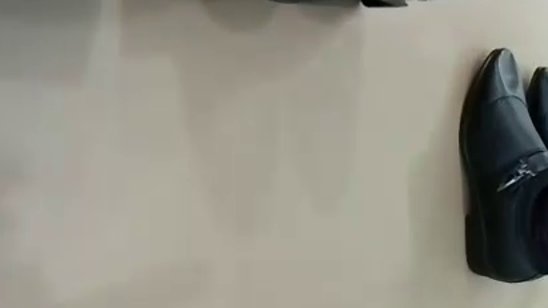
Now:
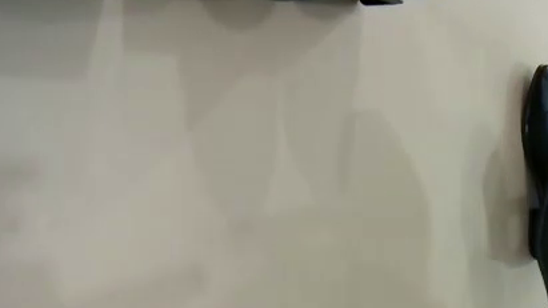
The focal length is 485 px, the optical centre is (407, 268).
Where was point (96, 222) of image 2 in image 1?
[97, 230]
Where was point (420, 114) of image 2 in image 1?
[422, 117]
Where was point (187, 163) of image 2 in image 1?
[189, 169]
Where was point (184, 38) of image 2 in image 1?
[186, 40]
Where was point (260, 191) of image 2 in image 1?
[264, 197]
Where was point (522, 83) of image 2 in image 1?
[520, 85]
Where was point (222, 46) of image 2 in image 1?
[224, 48]
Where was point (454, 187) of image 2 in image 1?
[454, 190]
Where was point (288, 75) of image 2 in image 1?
[291, 78]
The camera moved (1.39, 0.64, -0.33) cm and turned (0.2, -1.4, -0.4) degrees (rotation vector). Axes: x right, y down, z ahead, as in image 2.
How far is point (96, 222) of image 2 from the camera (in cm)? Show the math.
Match in image 1: (97, 230)
Lens distortion: too large to triangulate
Depth by eye ≈ 27.6 cm
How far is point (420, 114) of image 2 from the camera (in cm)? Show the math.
Match in image 1: (422, 117)
Lens distortion: too large to triangulate
Depth by eye ≈ 48.2 cm
